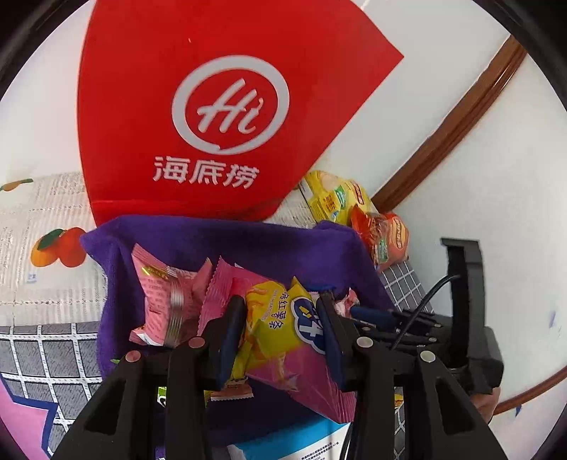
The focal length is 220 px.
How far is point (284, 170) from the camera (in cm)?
20.9
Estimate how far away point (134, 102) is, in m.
0.09
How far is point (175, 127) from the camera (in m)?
0.12
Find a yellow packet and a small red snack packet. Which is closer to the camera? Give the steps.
Yellow packet: at (331, 197), depth ≈ 35.0 cm
Small red snack packet: at (152, 275), depth ≈ 12.7 cm
Compare the depths: 12.7 < 35.0
Closer to the camera: small red snack packet
